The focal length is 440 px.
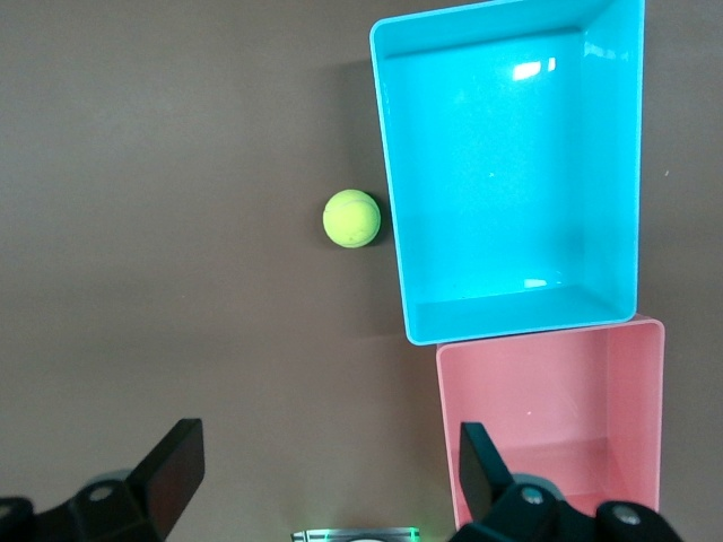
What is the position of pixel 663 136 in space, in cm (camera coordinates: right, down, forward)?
(34.7, -15.9, 50.1)

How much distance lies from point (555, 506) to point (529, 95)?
49.2 centimetres

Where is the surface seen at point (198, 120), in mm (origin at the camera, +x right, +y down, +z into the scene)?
(-198, -182, 519)

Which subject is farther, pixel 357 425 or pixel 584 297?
pixel 357 425

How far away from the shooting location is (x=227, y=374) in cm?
60.5

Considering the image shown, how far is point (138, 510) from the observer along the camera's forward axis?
10.5cm

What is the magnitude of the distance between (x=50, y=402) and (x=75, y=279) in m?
0.200

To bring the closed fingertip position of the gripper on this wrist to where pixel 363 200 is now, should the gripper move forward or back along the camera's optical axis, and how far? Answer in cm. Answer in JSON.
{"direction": "forward", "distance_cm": 33.7}

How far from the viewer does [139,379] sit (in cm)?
61.4

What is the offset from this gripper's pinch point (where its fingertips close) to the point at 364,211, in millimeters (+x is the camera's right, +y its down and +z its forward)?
(11, -129, 333)

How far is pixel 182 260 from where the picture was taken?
0.565 meters

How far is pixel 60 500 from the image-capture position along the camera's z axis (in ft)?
2.216

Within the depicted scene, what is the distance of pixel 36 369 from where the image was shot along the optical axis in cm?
61.6

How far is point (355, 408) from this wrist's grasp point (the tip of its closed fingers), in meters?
0.466

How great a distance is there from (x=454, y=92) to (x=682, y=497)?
2.143 ft

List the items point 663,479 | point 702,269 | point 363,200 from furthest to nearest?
point 663,479 > point 702,269 > point 363,200

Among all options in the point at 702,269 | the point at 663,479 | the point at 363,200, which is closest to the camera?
the point at 363,200

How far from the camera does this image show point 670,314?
55.7 centimetres

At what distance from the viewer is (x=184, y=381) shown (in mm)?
611

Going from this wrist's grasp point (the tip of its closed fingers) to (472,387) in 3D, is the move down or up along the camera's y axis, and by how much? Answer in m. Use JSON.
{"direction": "down", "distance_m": 0.096}

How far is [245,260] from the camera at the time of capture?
1.843ft

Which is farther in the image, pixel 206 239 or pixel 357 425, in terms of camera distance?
pixel 357 425

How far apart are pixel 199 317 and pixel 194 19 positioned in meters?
0.361

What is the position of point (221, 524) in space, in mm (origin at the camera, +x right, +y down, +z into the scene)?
(-222, 393, 676)

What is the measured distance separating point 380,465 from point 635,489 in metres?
0.334

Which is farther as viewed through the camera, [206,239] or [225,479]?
[225,479]

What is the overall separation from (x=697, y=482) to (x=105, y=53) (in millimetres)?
961
